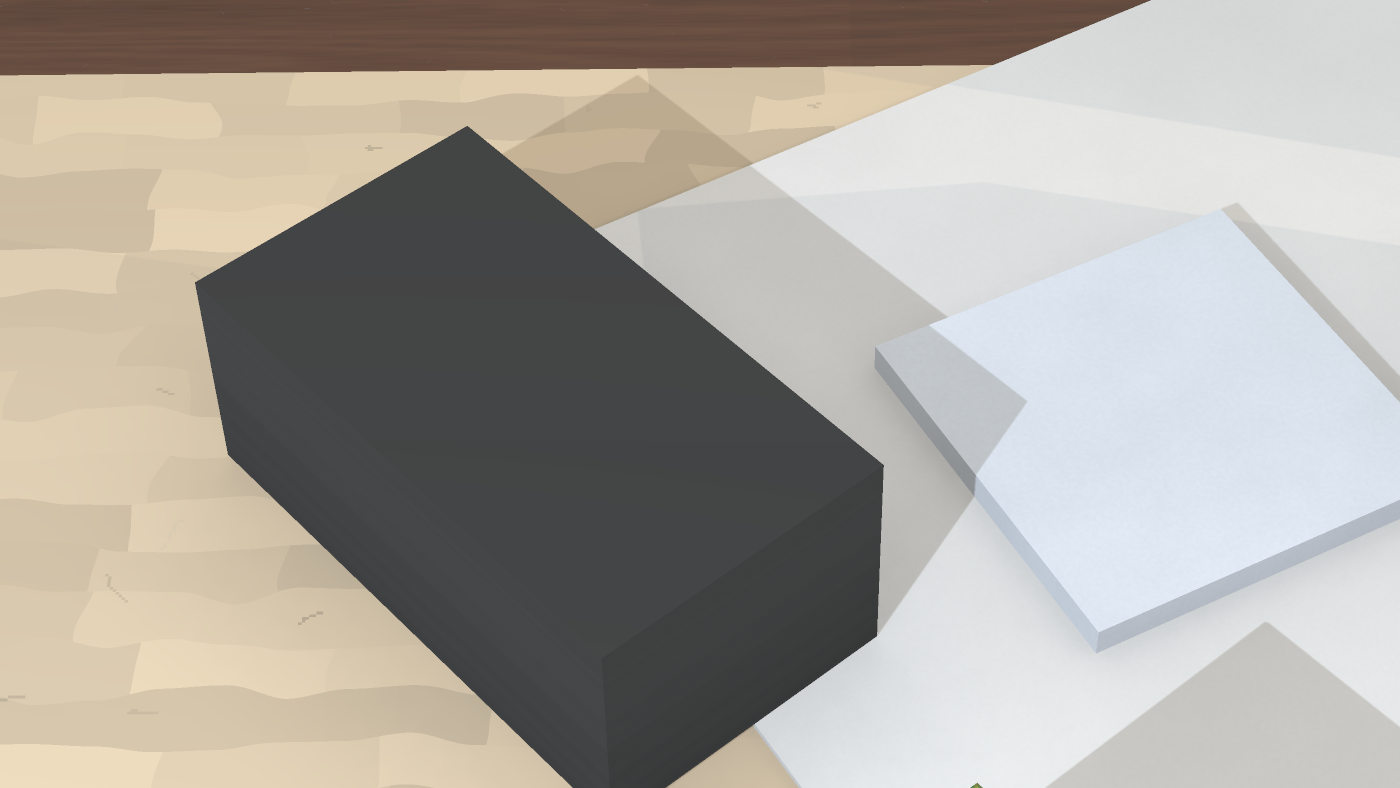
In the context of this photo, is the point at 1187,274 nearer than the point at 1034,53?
Yes

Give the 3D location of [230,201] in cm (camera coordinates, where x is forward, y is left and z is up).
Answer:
(61.8, 9.3, 3.8)

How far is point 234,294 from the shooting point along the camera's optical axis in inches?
21.11

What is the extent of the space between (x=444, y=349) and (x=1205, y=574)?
13.7cm

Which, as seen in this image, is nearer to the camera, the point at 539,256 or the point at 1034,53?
the point at 539,256

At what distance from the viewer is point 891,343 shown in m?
0.58

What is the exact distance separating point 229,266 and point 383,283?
27 millimetres

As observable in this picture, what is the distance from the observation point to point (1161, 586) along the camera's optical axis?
53.9 centimetres

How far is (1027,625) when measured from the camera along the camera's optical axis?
0.54 meters

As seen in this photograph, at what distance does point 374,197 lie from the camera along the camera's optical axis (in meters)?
0.55

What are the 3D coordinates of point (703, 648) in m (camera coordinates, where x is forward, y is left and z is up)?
(0.501, -0.001, -0.041)

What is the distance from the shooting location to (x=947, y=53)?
1.68 metres

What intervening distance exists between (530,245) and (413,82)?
0.359ft

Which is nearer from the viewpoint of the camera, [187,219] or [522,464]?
[522,464]

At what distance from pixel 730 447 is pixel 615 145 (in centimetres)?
13.3

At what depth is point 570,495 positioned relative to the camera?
504mm

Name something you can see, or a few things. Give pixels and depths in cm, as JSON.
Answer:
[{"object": "block", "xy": [546, 464], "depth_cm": 50.9}]

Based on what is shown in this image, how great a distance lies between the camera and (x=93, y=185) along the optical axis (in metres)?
0.62
